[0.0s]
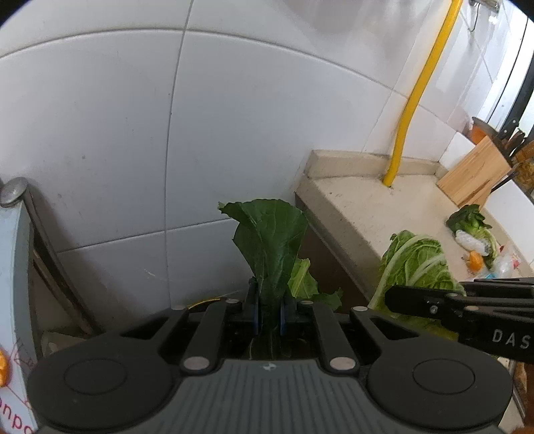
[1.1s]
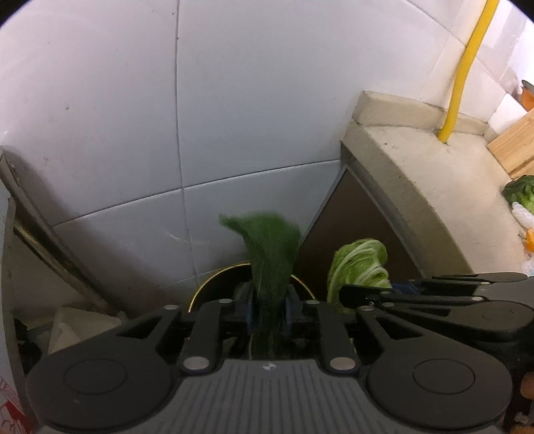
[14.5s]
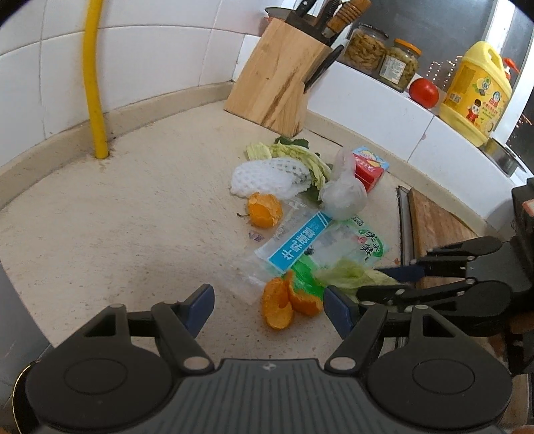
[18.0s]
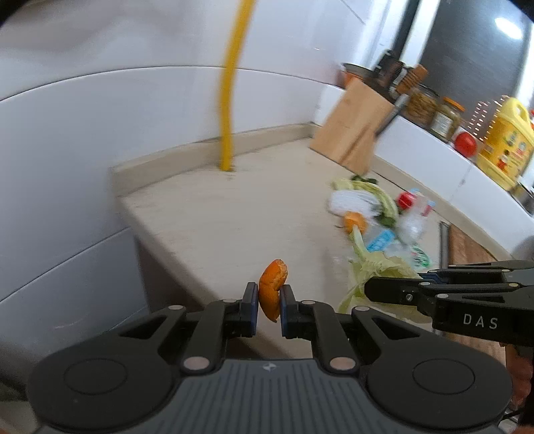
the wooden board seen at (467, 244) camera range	0.42m.
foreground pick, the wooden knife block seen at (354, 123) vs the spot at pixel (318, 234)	The spot at pixel (318, 234).
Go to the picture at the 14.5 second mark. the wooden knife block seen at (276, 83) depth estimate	0.39m.
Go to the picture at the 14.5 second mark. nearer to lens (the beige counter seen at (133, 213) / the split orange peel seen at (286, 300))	The split orange peel.
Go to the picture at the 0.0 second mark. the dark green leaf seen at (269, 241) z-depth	0.13m.
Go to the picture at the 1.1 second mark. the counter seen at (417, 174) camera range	0.24m.
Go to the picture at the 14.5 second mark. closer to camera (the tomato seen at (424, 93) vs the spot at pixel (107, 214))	The spot at pixel (107, 214).
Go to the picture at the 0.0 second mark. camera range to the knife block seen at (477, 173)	0.46m.
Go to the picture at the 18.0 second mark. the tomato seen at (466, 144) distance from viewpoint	0.46m.
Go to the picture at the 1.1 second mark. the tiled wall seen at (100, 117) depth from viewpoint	0.15m.
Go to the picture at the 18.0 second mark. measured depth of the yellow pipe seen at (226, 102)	0.35m.
